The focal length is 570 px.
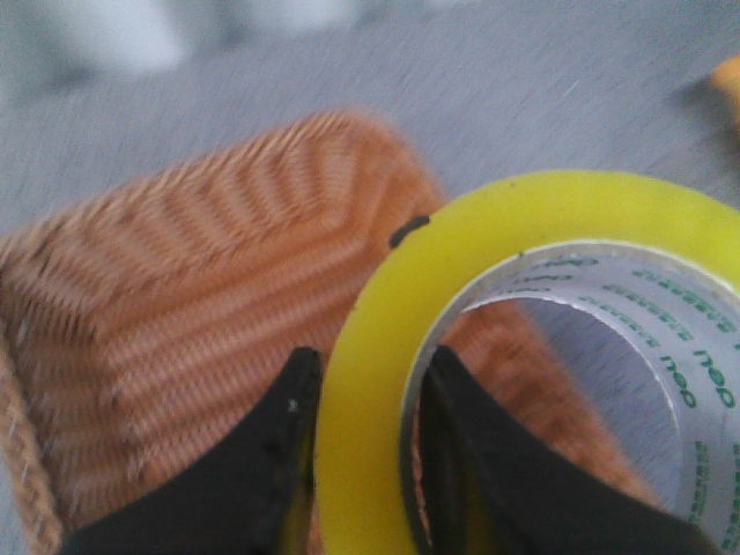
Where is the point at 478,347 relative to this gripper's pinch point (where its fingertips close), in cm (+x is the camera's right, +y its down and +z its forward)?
(5.5, 1.4, 17.2)

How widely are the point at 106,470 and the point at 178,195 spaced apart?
5.63 inches

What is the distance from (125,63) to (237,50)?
3.23 inches

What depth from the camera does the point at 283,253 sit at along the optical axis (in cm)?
35.0

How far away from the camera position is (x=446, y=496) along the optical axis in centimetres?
9.2

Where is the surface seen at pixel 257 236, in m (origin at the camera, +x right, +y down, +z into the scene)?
(-0.069, -0.011, 0.349)

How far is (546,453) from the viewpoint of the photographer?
75 mm

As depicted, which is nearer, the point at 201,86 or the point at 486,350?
the point at 486,350

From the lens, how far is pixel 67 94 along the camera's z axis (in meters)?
0.414

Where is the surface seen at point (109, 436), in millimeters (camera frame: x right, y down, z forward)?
(-137, 95, 301)

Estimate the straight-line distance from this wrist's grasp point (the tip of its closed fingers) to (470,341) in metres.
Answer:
0.184

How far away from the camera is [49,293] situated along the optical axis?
305 millimetres

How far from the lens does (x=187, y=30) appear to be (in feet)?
1.381

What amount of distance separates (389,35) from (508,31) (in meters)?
0.095

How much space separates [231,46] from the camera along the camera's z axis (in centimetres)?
43.6

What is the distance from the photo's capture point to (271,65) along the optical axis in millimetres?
428

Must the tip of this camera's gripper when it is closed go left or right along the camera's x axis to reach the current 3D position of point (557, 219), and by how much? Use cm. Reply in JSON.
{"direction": "right", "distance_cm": 3.6}

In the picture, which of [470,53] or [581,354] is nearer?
[581,354]

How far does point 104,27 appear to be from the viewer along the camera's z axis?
0.410m

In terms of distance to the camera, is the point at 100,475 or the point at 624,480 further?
the point at 100,475

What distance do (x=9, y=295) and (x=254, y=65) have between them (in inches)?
9.15

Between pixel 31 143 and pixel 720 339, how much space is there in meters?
0.418

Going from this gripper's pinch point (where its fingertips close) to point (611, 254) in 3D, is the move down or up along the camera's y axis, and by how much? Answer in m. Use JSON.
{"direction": "up", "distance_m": 0.033}

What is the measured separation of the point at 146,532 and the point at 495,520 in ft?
0.119

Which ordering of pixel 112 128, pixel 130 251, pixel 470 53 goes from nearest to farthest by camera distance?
pixel 130 251, pixel 112 128, pixel 470 53

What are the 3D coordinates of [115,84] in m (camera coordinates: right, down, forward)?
(-0.185, -0.123, 0.417)

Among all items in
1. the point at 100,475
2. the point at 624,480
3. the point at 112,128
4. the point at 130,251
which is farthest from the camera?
the point at 112,128
